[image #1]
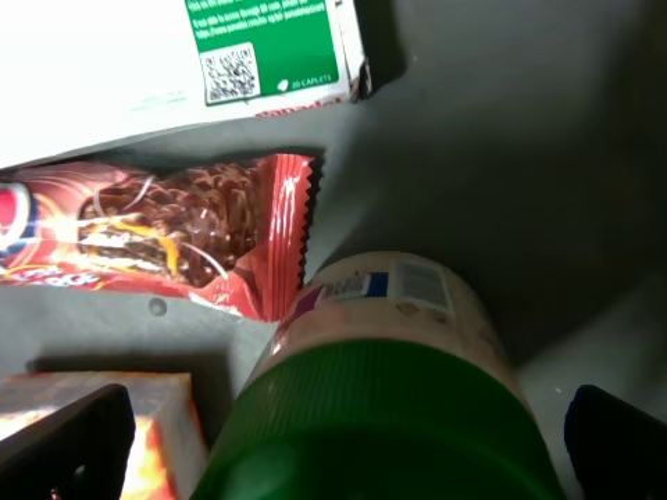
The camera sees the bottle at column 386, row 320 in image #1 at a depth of 3.4 inches.
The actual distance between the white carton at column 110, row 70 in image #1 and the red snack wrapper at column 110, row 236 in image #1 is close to 1.7 inches.
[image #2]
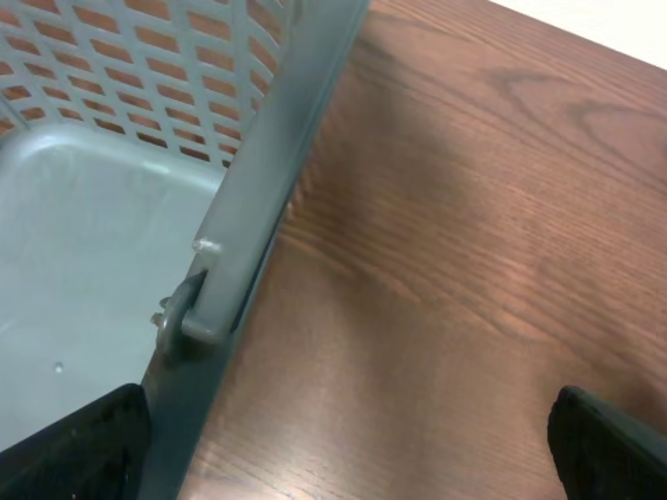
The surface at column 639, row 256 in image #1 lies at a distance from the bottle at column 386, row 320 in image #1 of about 3.5 inches.
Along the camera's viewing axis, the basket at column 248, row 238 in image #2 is 4.5 inches out.
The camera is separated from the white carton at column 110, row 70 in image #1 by 4.5 inches.
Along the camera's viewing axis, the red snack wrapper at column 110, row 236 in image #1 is 5.0 inches out.
